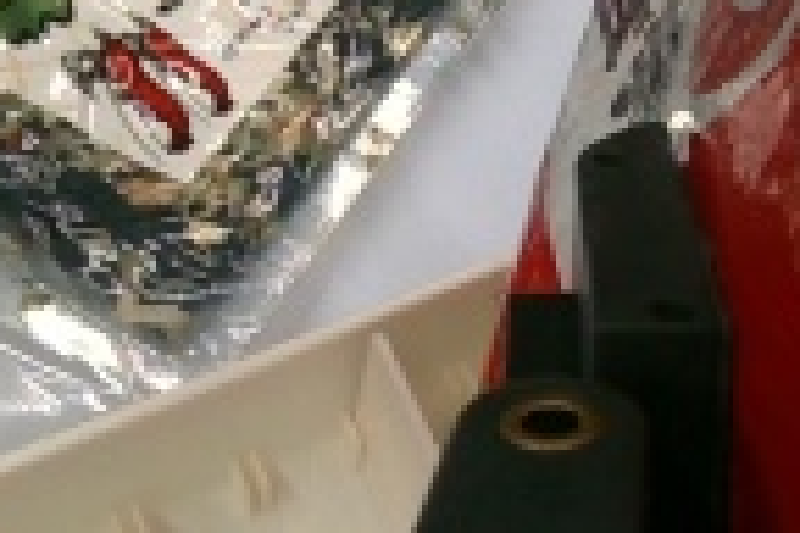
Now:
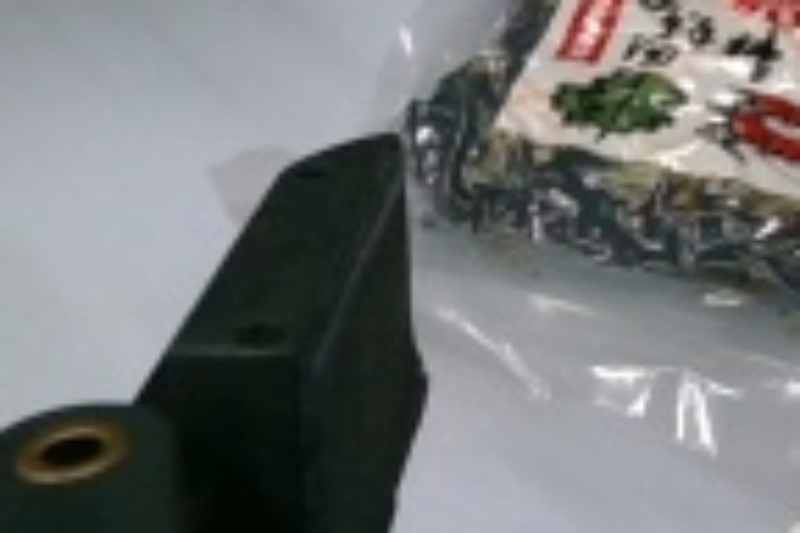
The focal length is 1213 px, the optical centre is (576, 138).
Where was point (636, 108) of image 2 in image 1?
[12, 14]
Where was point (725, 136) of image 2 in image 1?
[89, 68]
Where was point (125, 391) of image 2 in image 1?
out of view
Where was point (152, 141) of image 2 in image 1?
out of view
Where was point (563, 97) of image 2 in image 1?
out of view
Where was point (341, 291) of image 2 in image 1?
on the gripper
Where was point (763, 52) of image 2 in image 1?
out of view
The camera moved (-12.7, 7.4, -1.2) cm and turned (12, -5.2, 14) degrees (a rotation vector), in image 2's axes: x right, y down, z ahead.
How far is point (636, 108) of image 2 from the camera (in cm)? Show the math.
Match in image 1: (12, 14)
Lens distortion: small
Corrected for the turn = (12, 14) rotated by (-12, 5.2, -14) degrees = (152, 390)
Parallax in x = 152 - 636 = -484 px
Pixels from centre = 152 - 576 = -424 px
Depth = (focal length × move right - pixels from centre × move ahead) / parallax = (1213 × (-12.7) - (-424) × (-1.2)) / (-484) = (-15405.1 - 508.8) / (-484) = -15913.9 / (-484) = 32.9 cm
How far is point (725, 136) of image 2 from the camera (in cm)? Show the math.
Match in image 1: (89, 68)
Lens distortion: small
Corrected for the turn = (89, 68) rotated by (-12, 5.2, -14) degrees = (232, 425)
Parallax in x = 232 - 725 = -493 px
Pixels from centre = 232 - 576 = -344 px
Depth = (focal length × move right - pixels from centre × move ahead) / parallax = (1213 × (-12.7) - (-344) × (-1.2)) / (-493) = (-15405.1 - 412.8) / (-493) = -15817.9 / (-493) = 32.1 cm
